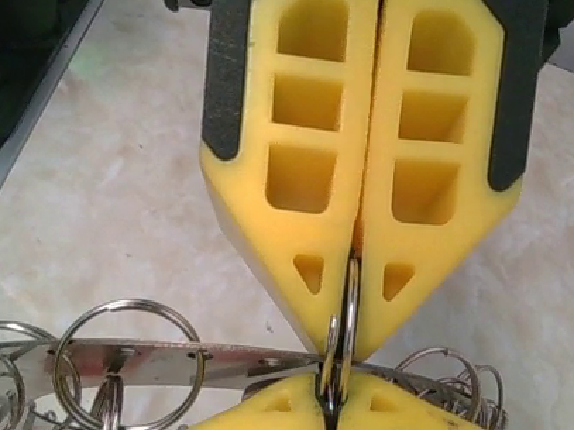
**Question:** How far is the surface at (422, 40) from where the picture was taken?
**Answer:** Around 3.5 inches

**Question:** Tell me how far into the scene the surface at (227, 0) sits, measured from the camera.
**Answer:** Around 3.4 inches

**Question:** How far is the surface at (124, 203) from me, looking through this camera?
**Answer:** Around 14.4 inches

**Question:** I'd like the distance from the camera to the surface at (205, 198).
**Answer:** Around 15.3 inches

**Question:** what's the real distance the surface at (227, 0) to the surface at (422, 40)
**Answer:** Around 1.3 inches

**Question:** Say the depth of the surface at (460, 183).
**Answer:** Around 3.4 inches

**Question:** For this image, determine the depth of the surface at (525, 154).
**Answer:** Around 3.4 inches

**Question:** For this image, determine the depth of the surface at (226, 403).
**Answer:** Around 12.4 inches

